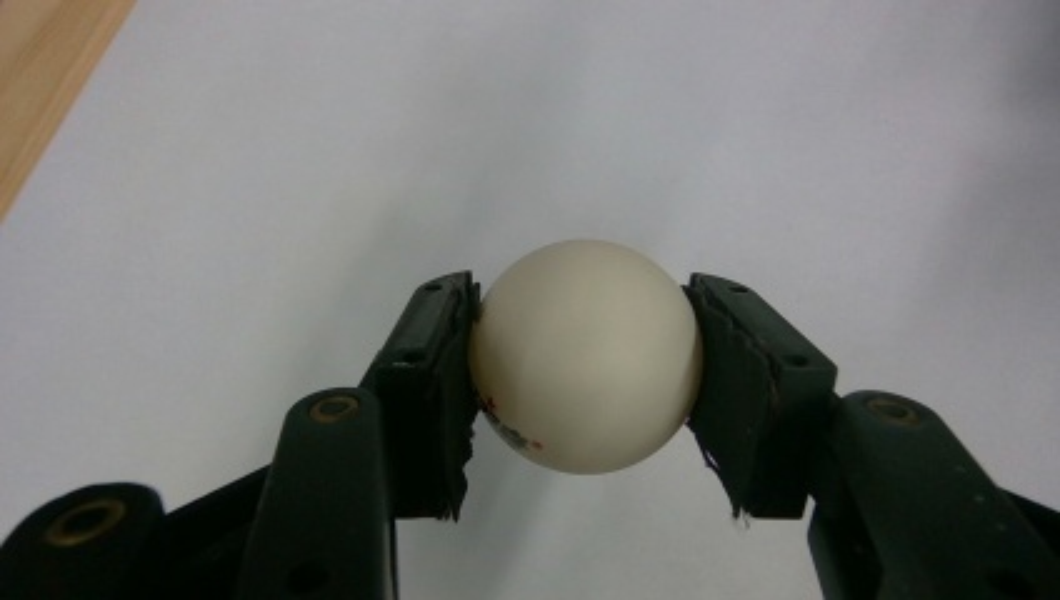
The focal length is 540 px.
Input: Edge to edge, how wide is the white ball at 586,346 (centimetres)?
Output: ~3.4cm.
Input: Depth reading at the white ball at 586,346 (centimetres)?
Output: ~7.1cm.
